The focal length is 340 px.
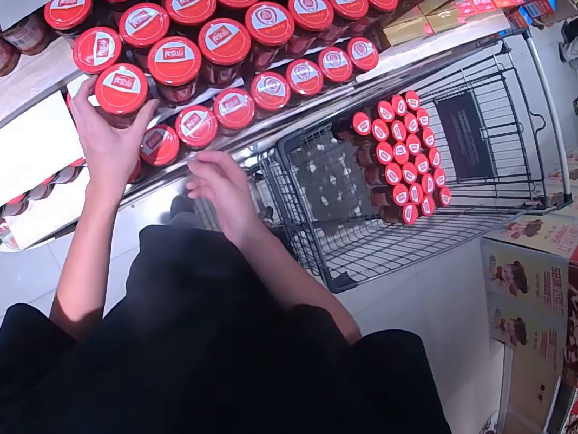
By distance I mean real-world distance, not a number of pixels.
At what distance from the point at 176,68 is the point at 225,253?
0.275 metres

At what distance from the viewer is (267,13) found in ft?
1.228

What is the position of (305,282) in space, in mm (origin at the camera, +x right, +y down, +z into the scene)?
(23, 85, 435)

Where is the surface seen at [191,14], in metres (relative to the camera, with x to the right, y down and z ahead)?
(-0.108, -0.259, 0.354)

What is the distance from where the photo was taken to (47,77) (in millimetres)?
387

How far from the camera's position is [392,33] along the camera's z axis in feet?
1.732

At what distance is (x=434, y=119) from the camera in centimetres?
99.2

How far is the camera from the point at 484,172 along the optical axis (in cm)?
90.5

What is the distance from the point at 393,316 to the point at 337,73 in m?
1.583

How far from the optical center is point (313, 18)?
0.392 m

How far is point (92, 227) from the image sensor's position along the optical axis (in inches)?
14.30

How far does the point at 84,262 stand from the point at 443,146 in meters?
1.058

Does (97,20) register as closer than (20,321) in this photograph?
No

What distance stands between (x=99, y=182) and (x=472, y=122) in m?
0.989

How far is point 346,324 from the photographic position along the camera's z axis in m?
0.432

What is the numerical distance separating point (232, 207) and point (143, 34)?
25.2 cm

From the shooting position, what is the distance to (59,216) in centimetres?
54.4

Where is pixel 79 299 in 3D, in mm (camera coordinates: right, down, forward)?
(-262, 108, 356)

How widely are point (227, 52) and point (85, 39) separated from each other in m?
0.183
